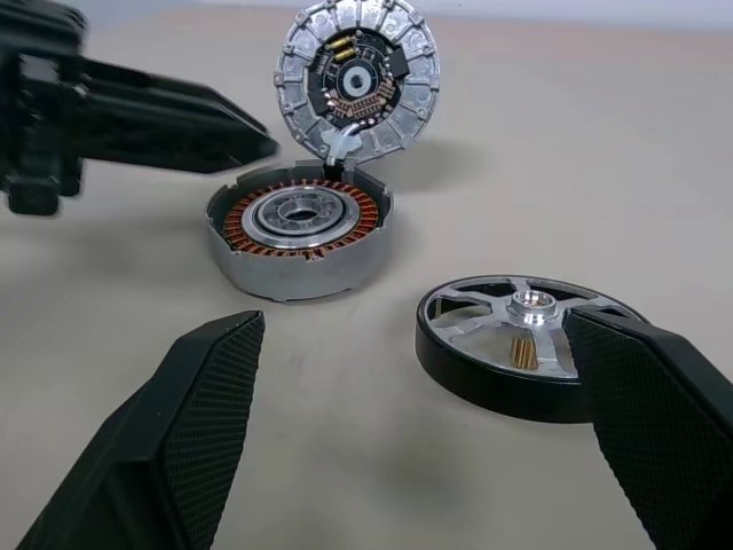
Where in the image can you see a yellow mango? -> no yellow mango visible
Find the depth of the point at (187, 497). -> 62mm
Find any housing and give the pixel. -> (522, 344)
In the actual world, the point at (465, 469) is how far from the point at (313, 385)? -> 64mm
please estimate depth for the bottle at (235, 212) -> bottle not visible
